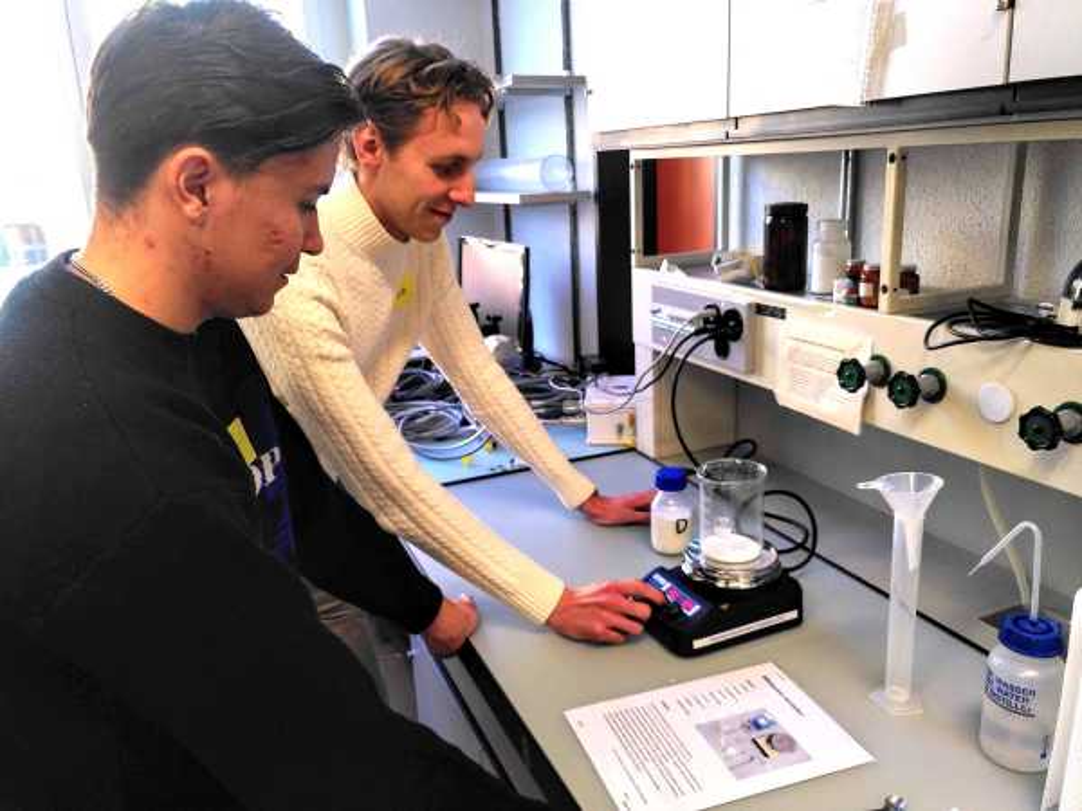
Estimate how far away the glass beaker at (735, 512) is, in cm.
143.1
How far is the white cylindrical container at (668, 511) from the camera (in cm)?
139.7
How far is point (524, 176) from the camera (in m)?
2.439
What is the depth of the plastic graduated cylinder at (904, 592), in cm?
99.5
